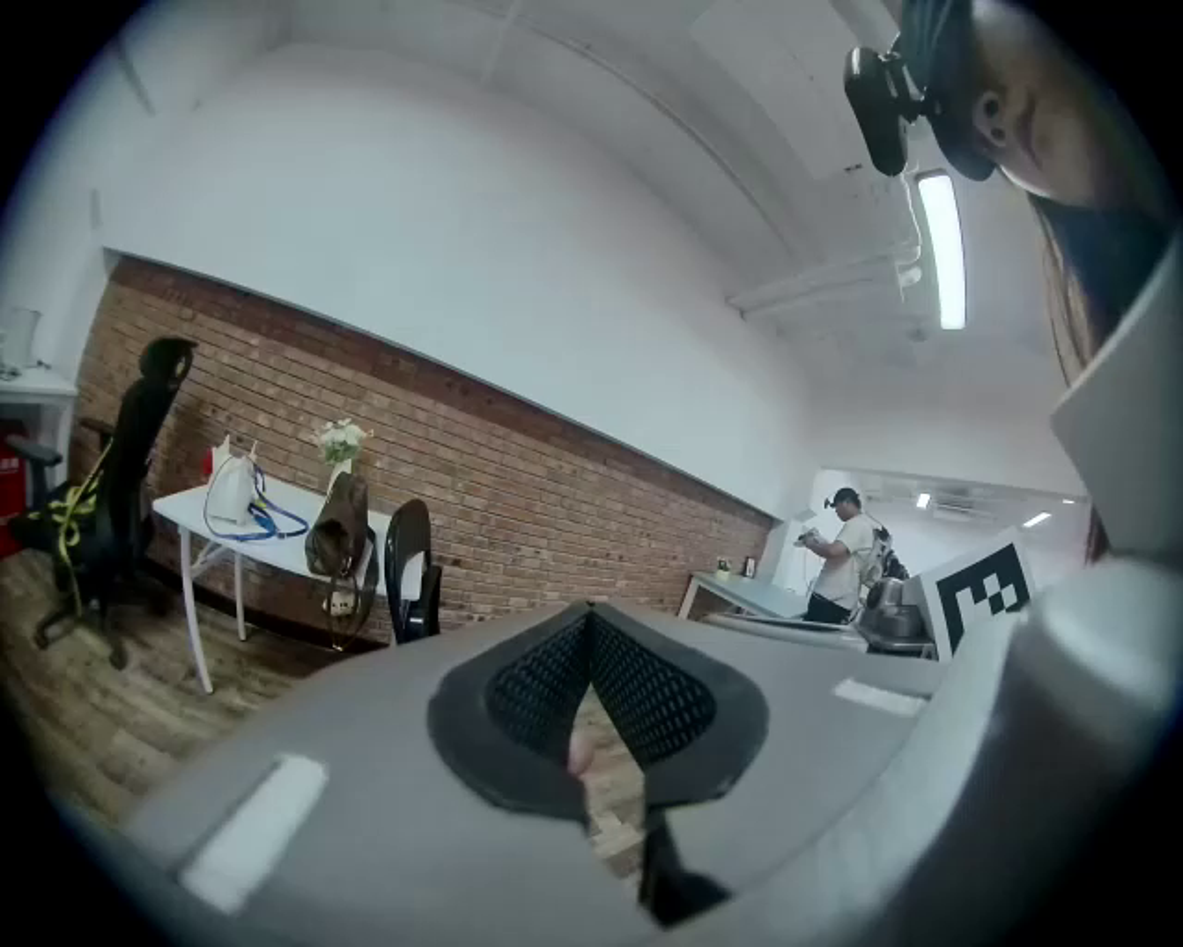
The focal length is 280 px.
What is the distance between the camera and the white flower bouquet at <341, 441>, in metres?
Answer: 0.781
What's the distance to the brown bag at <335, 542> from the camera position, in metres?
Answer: 0.484
